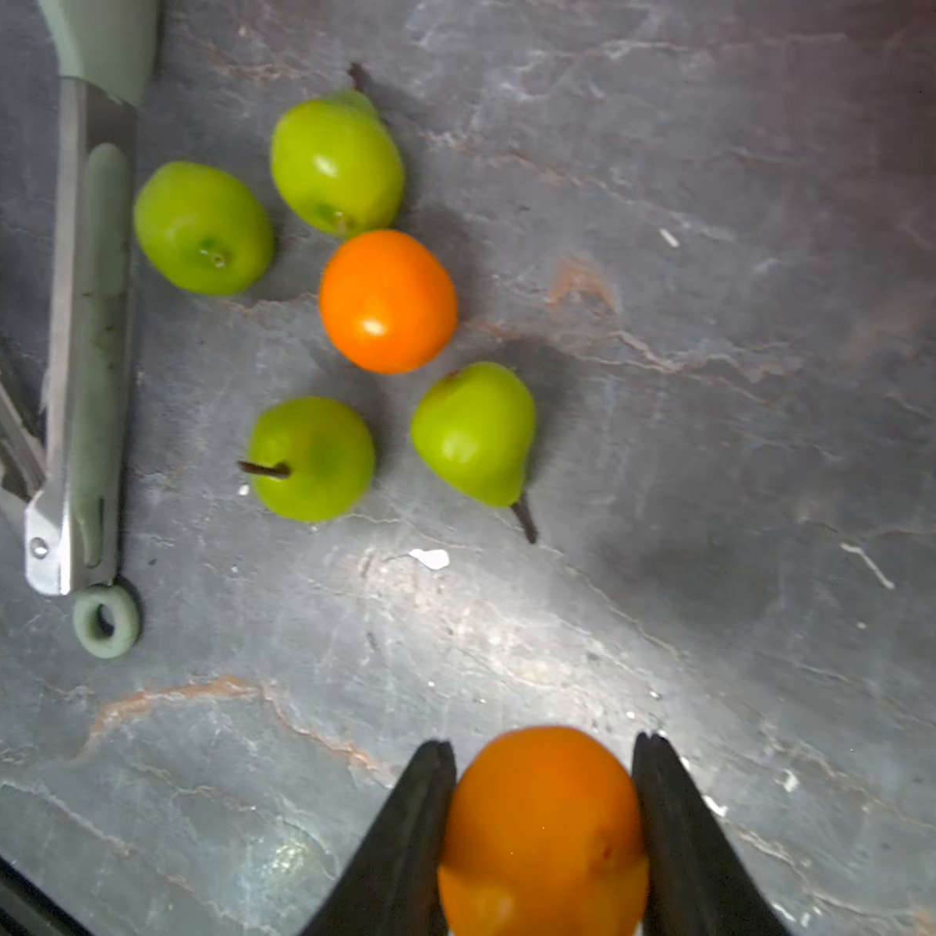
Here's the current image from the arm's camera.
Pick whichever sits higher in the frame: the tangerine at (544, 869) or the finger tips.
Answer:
the finger tips
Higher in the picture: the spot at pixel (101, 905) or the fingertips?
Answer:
the fingertips
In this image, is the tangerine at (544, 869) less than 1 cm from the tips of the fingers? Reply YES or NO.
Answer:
NO
